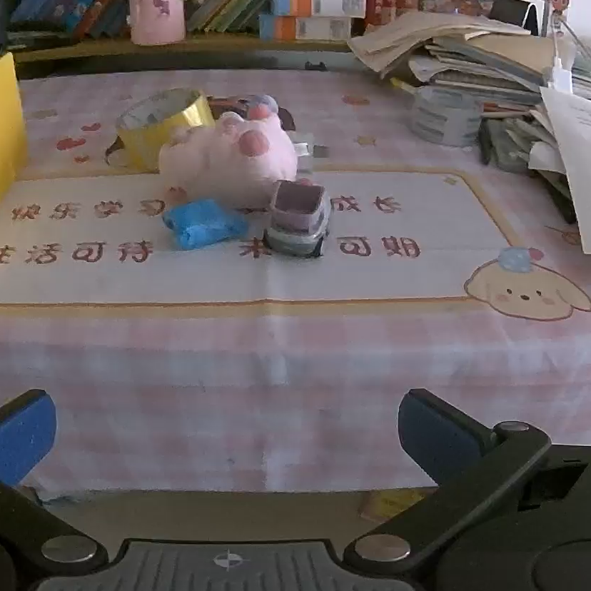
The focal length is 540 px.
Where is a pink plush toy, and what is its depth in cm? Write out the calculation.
Pixel: (230, 157)
Endpoints: (177, 194), (289, 138)
Size in the image = sqrt((289 - 177)^2 + (194 - 138)^2) = 125 px
Actual size ≈ 9.8 cm
Distance = focal length * actual size / size in the image = 540 * 9.8 / 125 = 42.3 cm
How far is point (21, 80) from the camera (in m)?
0.804
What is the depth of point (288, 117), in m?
0.607
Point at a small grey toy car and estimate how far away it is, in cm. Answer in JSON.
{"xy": [298, 220], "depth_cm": 36.2}
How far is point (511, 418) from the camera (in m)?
0.321
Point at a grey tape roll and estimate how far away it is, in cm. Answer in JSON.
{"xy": [447, 116], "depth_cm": 53.1}
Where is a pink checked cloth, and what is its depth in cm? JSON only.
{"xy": [244, 364], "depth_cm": 31.6}
